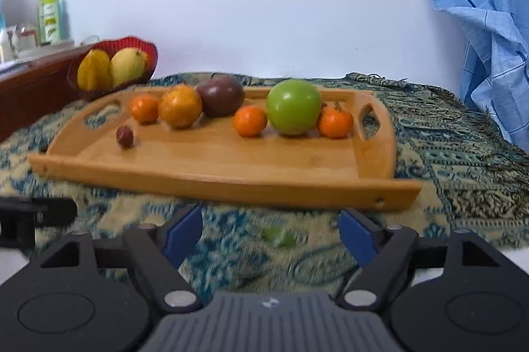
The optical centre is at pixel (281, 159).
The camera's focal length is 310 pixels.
> Compute the position of the green apple relative to the camera in centimetres. Axis convention: x right, y down, z forward.
(2.2, -3.5, 30.9)
